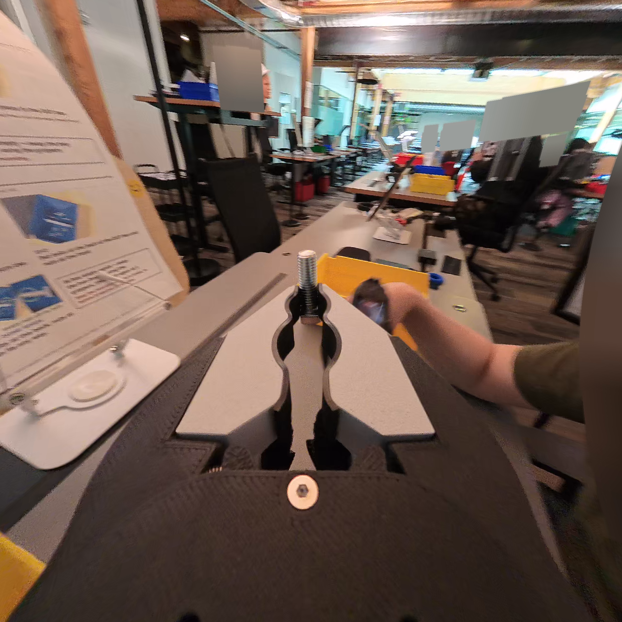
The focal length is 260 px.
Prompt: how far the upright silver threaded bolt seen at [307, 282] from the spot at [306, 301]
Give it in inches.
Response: 0.4 inches

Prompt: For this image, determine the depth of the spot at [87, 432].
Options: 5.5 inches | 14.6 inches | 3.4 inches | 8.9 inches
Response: 14.6 inches

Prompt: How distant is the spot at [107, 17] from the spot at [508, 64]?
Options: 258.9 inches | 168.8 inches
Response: 258.9 inches

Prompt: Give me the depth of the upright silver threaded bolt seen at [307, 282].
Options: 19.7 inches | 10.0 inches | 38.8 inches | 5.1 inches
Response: 5.1 inches

